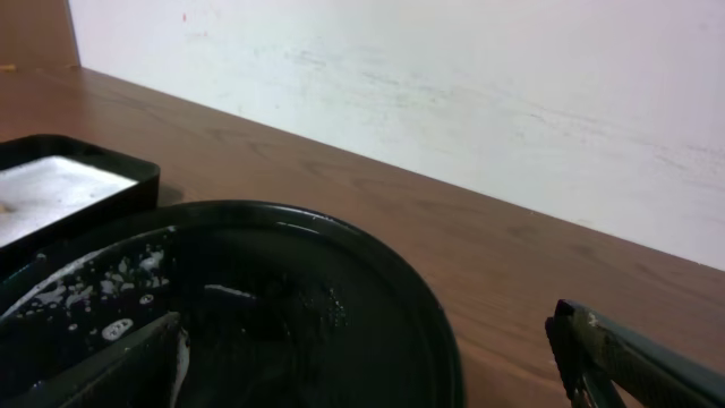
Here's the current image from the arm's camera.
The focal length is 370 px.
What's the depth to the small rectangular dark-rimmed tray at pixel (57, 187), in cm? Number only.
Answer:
41.0
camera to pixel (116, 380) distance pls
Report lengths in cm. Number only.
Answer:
6.9
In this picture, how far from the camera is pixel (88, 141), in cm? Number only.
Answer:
55.1
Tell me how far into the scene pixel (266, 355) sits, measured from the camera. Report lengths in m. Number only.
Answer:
0.276
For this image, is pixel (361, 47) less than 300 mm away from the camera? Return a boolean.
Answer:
false
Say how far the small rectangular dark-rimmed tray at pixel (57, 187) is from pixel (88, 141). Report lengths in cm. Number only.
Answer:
17.5
